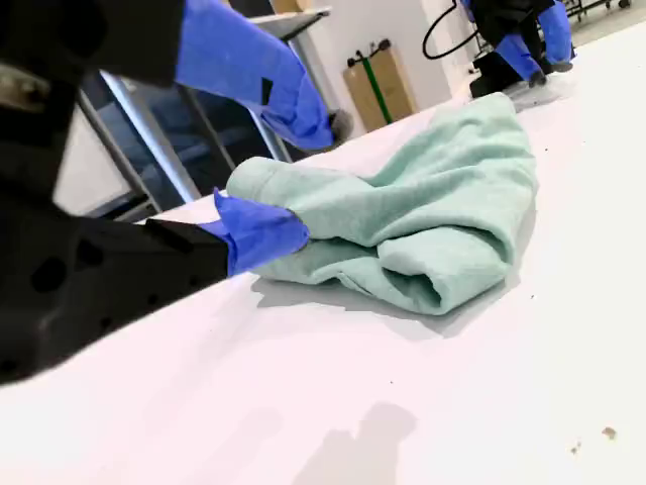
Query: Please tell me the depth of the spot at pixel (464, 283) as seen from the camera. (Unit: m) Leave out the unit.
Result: 0.086
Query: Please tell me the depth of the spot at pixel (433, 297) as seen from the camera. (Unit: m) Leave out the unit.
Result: 0.094
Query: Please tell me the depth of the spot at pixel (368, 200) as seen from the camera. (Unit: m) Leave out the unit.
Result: 0.110
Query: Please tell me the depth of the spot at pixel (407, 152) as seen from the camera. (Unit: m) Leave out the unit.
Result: 0.134
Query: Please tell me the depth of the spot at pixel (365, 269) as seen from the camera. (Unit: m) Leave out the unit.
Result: 0.108
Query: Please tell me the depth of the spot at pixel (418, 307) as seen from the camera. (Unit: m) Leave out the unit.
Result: 0.094
